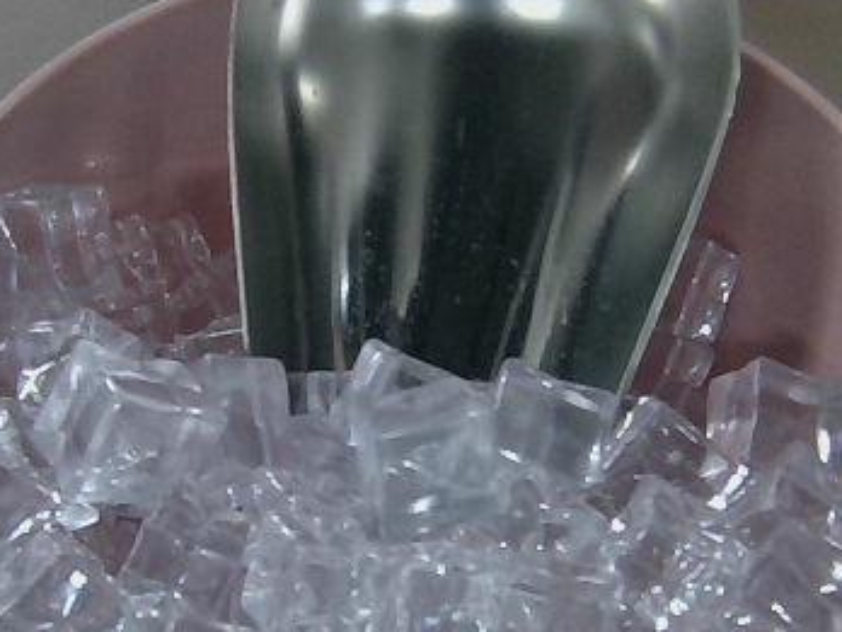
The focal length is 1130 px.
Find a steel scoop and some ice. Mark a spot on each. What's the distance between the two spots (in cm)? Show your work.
Steel scoop: at (485, 54), depth ≈ 21.9 cm
Ice: at (770, 405), depth ≈ 23.5 cm
Difference across the image ≈ 9.1 cm
Depth difference = 23.5 - 21.9 = 1.6 cm
Straight-line distance = √(difference across the image² + depth difference²) = √(9.1² + 1.6²) = 9.2 cm
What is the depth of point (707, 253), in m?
0.26
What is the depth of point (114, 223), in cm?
26.6
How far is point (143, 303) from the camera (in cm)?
26.3
